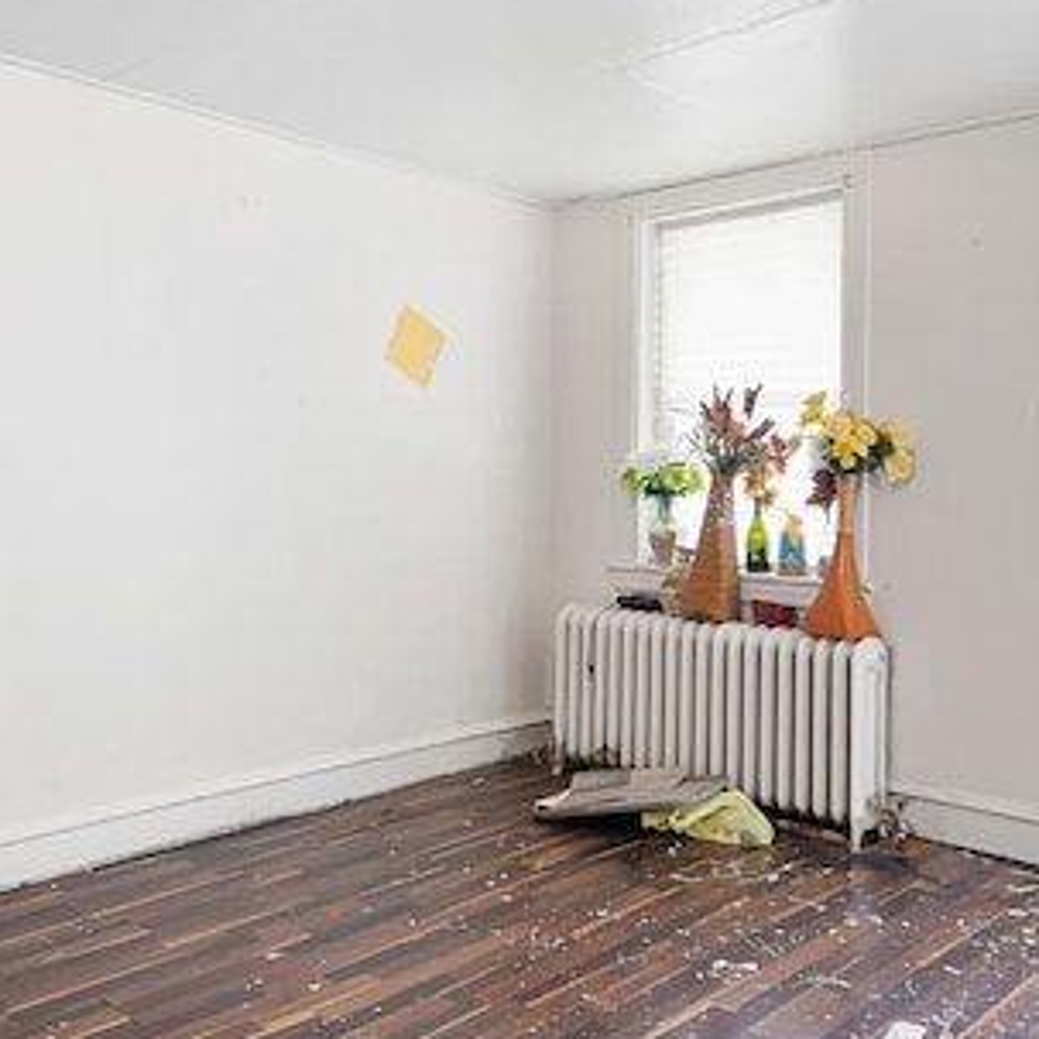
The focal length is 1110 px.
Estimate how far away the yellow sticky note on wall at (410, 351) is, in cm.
440.6
